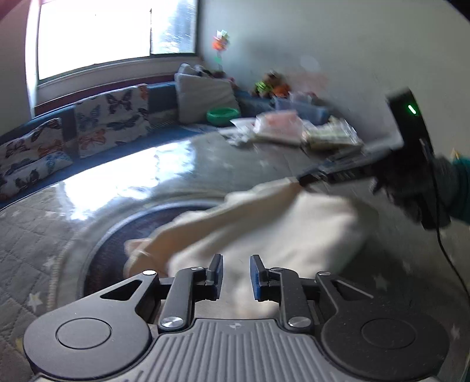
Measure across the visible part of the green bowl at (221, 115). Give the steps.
True span ≈ 26.1 cm
Edge pixels: (206, 116), (239, 116)
Apparent span = 239 − 206 = 33 px
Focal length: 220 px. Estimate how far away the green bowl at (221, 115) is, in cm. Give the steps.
Depth = focal length × true span / apparent span = 220 × 26.1 / 33 = 174.0 cm
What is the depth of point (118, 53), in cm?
178.3
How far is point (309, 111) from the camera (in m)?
1.471
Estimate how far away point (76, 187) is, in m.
0.331
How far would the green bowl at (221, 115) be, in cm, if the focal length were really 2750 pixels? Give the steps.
Depth = focal length × true span / apparent span = 2750 × 26.1 / 33 = 2175.0 cm
